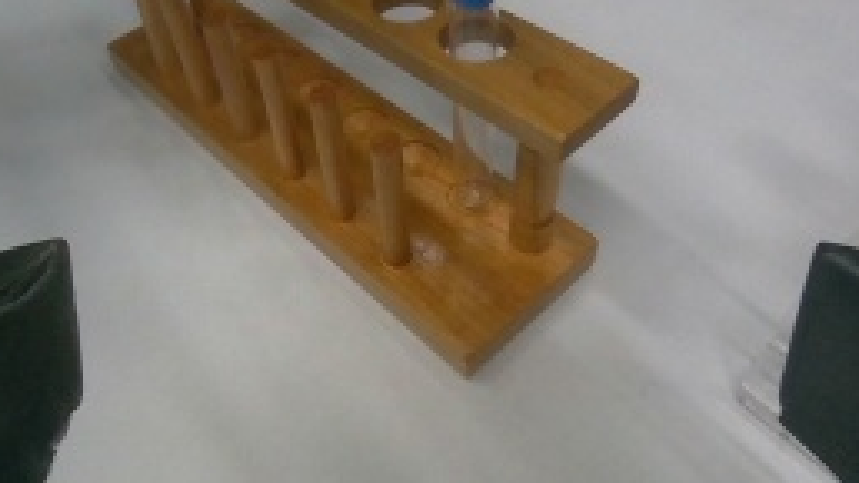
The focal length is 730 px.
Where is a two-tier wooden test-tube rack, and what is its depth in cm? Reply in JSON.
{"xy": [467, 268], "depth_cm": 25.0}
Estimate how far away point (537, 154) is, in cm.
21.6
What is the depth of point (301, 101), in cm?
31.1
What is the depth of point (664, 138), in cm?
30.2
